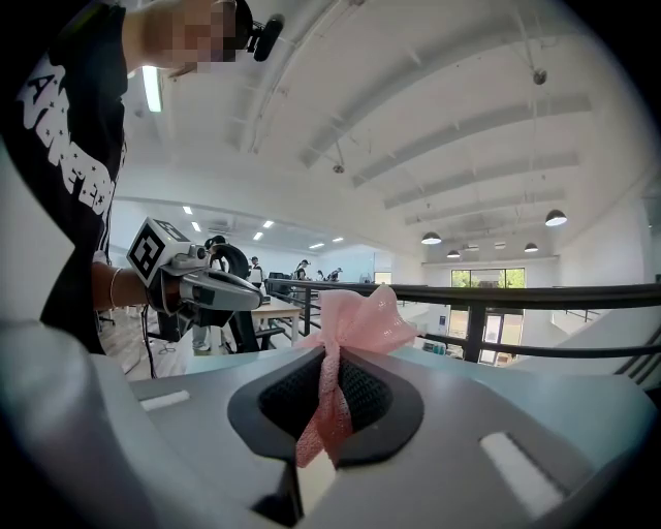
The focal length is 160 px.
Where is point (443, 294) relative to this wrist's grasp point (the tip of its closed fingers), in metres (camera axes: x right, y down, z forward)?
(0.513, 0.068, 0.482)

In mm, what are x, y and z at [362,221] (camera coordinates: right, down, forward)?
(1056, -1422, 4689)

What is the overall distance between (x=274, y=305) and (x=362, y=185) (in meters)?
4.016

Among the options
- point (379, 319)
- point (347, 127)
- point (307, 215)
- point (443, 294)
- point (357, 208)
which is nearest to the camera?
point (379, 319)

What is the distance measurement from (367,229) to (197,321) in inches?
199.16

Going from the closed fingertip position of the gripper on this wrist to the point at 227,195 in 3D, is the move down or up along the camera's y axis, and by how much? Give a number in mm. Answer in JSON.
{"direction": "up", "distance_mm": 1468}

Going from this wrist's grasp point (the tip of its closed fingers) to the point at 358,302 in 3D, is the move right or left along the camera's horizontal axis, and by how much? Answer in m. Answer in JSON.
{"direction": "right", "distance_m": 0.033}

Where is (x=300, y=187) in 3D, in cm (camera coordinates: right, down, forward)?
(-66.7, -190.7, 346.2)

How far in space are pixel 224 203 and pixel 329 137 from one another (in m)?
2.423

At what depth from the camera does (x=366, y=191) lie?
4356 mm

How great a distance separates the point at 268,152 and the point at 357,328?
3803 millimetres

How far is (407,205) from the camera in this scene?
456.4 cm

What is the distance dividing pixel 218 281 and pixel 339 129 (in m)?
3.323

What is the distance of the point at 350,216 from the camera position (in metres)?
4.435

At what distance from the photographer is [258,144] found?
2.377 meters

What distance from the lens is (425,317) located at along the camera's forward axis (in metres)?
6.273

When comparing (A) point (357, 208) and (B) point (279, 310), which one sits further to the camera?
(A) point (357, 208)

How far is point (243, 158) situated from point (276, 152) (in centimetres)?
70.4

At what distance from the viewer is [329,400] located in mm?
90

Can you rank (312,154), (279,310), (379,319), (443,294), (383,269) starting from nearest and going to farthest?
(379,319), (443,294), (279,310), (312,154), (383,269)

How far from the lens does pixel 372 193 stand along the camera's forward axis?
4.446 meters

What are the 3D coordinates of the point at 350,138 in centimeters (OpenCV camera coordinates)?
(43.3, -245.8, 248.0)

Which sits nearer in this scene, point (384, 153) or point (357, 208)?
point (384, 153)

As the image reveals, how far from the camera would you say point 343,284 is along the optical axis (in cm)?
115.9

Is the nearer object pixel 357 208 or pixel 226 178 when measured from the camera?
pixel 226 178

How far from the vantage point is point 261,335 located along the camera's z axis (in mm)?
999

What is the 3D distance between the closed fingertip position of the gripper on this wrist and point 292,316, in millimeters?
1408
